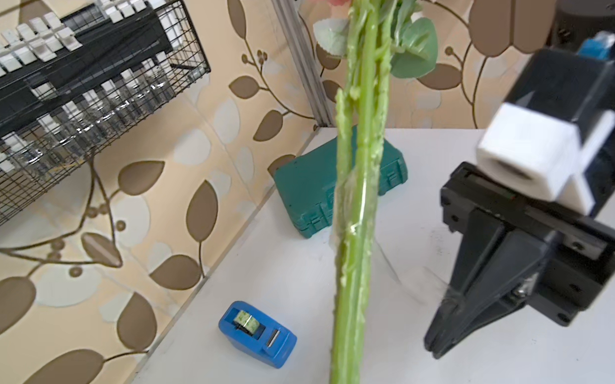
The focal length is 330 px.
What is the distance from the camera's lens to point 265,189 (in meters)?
0.818

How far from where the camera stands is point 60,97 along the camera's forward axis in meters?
0.386

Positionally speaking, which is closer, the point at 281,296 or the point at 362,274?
the point at 362,274

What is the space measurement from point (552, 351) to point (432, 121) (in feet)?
1.894

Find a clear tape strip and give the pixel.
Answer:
(405, 278)

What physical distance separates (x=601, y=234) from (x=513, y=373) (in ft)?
0.918

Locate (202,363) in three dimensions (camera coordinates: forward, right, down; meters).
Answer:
(0.535, -0.170, 0.264)

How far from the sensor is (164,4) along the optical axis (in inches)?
16.92

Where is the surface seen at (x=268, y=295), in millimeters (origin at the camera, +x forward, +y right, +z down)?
(581, -66, 174)

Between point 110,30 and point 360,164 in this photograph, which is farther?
point 110,30

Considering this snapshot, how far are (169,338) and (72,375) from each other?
140 millimetres

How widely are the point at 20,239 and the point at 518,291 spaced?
592 millimetres

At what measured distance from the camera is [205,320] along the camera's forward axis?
598 mm

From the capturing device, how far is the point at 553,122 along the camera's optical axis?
12.6 cm

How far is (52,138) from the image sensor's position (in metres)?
0.389

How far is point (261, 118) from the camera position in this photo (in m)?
0.797

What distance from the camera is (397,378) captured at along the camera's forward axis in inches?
15.71
